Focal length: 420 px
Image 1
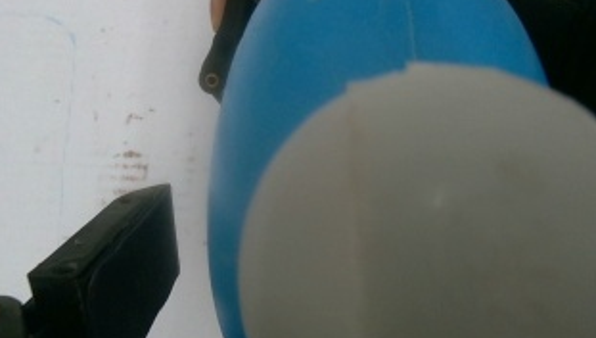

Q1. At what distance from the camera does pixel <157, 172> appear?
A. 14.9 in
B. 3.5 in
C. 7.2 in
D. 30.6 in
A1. A

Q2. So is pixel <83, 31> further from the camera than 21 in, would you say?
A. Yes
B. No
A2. B

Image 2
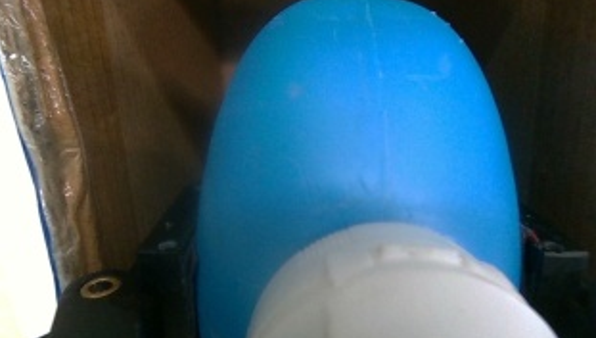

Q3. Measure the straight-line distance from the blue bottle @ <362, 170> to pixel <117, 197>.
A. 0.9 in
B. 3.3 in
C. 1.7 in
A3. C

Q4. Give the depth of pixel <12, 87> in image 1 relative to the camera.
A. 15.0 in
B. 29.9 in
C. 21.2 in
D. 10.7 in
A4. A

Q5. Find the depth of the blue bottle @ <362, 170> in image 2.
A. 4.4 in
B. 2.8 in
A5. B

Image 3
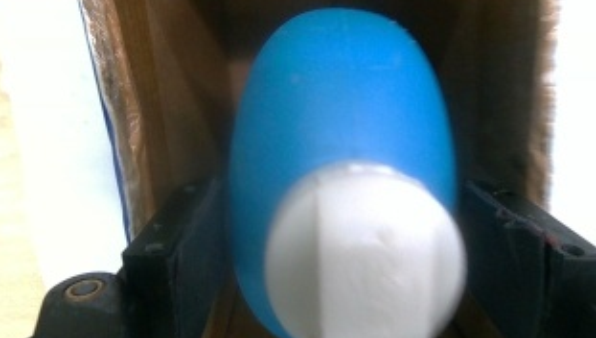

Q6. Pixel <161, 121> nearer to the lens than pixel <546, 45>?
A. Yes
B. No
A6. B

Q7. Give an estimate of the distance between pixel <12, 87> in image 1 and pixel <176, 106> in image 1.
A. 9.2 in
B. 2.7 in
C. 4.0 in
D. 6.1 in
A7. D

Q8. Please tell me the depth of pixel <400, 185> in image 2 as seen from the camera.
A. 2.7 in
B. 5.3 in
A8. A

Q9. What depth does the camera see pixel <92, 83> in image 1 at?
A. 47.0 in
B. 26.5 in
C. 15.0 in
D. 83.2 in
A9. C

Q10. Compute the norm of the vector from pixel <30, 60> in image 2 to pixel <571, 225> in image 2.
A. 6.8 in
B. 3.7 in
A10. B

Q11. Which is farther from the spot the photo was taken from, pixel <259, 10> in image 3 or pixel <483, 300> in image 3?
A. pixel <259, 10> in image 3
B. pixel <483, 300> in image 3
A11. A

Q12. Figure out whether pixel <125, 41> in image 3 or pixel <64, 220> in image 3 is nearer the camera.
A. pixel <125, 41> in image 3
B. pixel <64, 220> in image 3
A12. A

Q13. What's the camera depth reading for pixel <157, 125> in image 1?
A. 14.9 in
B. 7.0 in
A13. A

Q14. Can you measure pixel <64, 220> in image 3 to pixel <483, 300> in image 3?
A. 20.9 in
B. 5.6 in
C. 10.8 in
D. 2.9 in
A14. C

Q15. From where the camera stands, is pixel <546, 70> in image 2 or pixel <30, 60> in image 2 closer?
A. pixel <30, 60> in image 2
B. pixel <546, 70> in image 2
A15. A

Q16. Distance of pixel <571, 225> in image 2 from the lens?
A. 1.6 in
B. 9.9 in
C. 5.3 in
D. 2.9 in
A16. D

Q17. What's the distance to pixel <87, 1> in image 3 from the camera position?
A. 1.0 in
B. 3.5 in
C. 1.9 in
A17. B

